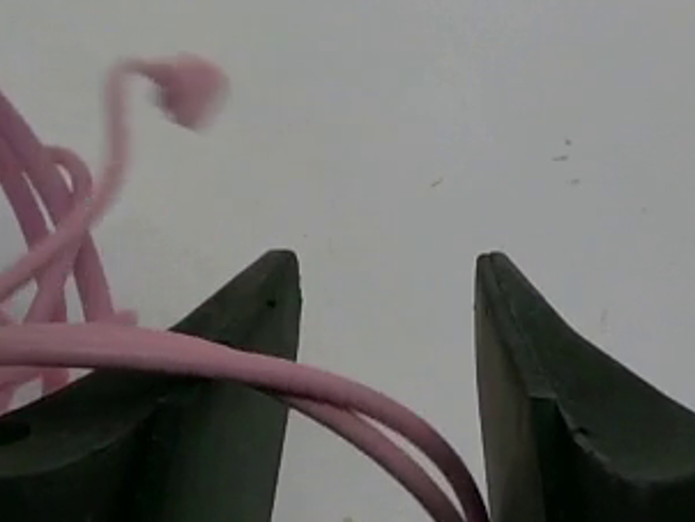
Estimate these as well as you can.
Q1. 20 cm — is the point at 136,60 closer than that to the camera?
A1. no

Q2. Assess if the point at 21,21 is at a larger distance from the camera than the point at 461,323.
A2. no

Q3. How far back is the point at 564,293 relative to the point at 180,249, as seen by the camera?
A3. approx. 8.7 cm

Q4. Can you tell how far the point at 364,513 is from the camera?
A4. approx. 38.9 cm

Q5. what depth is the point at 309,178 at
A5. approx. 40.0 cm

